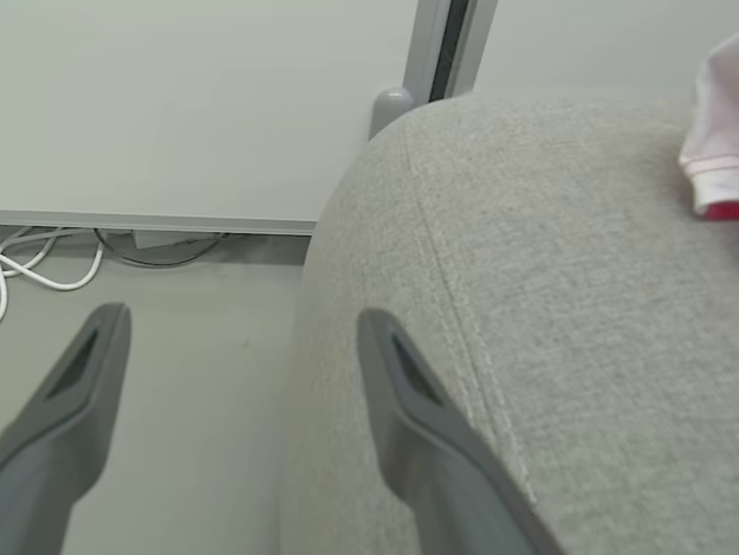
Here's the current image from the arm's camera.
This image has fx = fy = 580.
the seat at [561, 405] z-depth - 15 centimeters
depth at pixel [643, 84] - 63 centimeters
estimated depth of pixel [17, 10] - 49 centimeters
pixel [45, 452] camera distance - 7 centimeters
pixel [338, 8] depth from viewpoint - 55 centimeters
